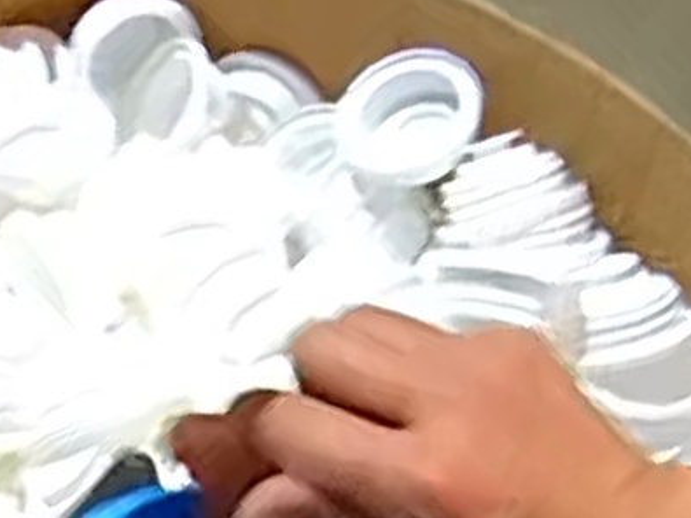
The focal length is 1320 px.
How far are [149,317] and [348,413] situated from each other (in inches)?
11.82

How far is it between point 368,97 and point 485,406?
0.35 m

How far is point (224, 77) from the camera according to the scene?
2.390 feet

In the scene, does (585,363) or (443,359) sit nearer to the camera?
(443,359)

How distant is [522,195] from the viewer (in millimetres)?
623

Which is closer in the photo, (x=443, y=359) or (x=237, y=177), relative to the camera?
(x=443, y=359)

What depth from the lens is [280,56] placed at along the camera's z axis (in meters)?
0.72

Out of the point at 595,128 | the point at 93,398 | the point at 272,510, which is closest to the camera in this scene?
the point at 272,510

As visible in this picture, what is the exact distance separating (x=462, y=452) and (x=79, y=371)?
0.881ft

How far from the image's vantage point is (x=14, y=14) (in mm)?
734

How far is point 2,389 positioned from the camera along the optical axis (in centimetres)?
55.8

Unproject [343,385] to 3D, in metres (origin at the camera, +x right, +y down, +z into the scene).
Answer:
(0.000, 0.034, 0.358)

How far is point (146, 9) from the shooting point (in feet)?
2.35

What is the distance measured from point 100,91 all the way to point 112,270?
12.9 cm

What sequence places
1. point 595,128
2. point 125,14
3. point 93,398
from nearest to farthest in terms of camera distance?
point 93,398, point 595,128, point 125,14

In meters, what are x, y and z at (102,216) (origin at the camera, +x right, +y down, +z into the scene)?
(-0.118, -0.021, 0.645)

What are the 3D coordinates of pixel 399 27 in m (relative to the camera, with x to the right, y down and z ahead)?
(0.028, -0.119, 0.671)

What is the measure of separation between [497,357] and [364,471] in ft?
0.16

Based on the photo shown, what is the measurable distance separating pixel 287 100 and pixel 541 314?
22.2cm

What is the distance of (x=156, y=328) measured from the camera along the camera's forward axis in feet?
2.05

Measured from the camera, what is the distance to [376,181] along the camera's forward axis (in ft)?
2.22

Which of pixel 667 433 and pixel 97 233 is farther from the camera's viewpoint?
pixel 97 233

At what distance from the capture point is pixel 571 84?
0.61m
